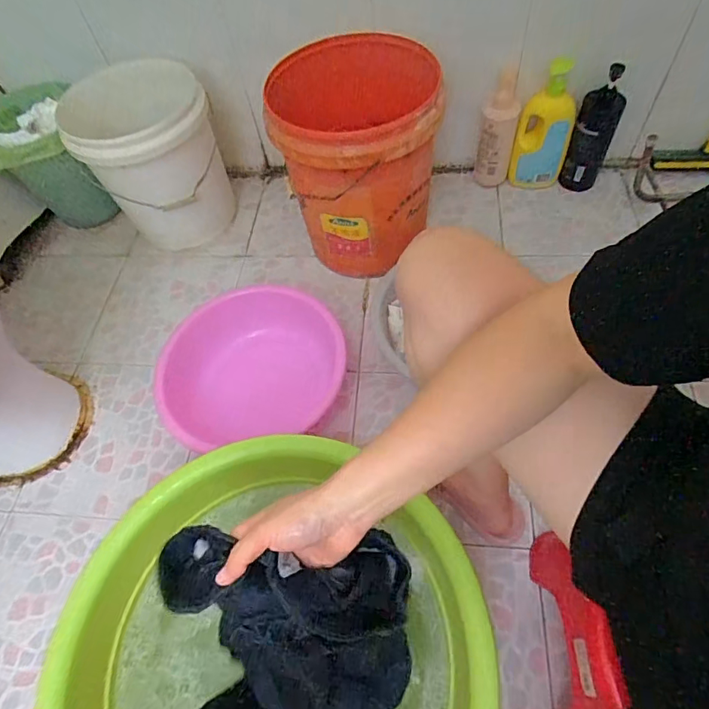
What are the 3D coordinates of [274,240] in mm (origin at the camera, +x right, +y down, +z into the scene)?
(-190, -275, 1104)

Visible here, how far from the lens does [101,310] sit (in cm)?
103.5

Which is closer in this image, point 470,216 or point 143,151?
point 143,151

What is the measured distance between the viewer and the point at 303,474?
670 mm

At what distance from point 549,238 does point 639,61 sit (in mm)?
378

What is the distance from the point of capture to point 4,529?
81.8 centimetres

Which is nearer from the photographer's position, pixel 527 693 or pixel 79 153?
pixel 527 693

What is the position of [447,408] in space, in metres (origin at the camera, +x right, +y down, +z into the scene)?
(0.075, 0.042, 0.377)

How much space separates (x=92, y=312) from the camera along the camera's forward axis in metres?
1.029

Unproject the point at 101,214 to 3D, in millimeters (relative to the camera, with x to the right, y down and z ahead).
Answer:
(-607, -339, 1112)

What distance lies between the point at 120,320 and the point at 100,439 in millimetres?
274

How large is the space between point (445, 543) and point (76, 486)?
657 mm

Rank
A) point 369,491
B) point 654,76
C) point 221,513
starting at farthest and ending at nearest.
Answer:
point 654,76 > point 221,513 > point 369,491

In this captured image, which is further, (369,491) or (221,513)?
(221,513)

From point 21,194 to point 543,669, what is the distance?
1.341 m

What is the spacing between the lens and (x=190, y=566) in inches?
18.25

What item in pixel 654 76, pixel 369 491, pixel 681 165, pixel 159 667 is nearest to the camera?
pixel 369 491

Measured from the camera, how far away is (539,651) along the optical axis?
2.171ft

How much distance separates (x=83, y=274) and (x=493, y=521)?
1.010 metres

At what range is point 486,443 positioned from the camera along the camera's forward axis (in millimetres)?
381

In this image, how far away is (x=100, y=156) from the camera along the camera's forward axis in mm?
835

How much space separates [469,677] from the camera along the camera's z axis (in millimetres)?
509

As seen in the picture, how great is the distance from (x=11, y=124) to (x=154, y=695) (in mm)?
1112
